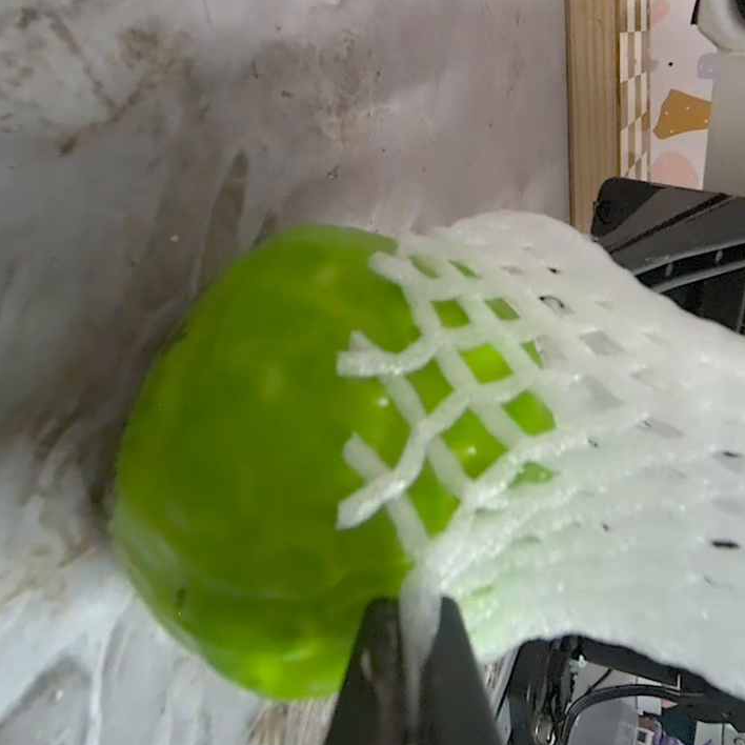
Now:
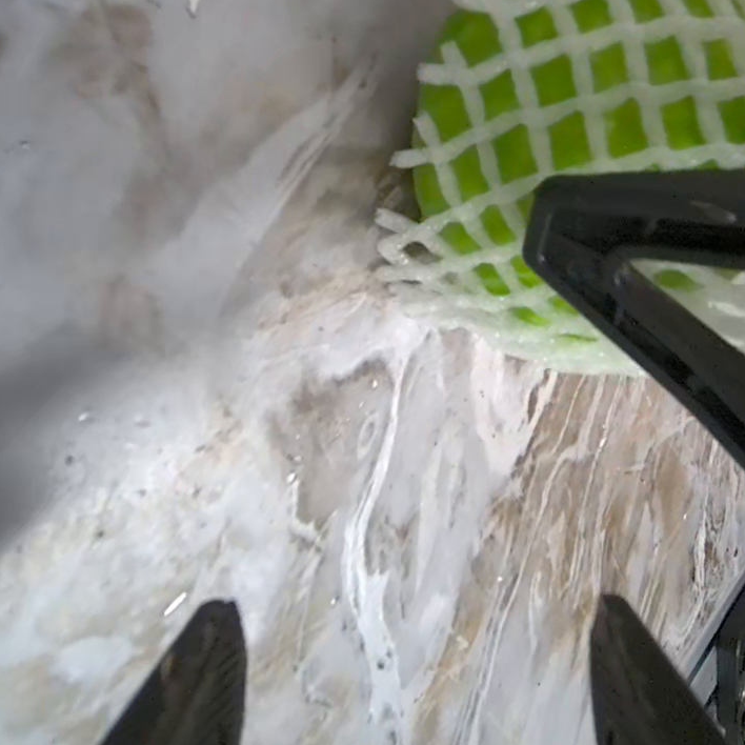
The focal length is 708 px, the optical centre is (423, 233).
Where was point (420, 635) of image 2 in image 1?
out of view
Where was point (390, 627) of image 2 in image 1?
out of view
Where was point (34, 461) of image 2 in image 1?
out of view
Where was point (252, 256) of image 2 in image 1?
out of view
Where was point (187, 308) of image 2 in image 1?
out of view
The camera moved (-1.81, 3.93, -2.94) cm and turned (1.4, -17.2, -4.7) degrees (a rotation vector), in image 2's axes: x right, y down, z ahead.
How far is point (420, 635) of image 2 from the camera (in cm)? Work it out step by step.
Same point in image 1: out of view, so can't triangulate
Depth: about 17.7 cm
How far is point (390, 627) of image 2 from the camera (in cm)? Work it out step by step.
Same point in image 1: out of view, so can't triangulate
Depth: about 16.9 cm
